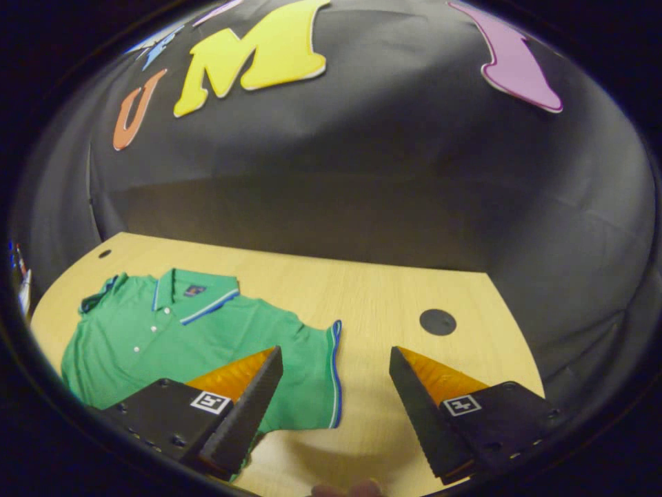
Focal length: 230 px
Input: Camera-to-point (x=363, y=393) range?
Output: Roughly 16.9 cm.
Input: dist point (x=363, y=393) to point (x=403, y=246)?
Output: Roughly 26.4 cm.
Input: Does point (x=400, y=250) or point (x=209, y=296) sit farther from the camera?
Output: Point (x=400, y=250).
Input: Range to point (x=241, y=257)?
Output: Roughly 41.2 cm.
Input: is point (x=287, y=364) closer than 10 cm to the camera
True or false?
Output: False.
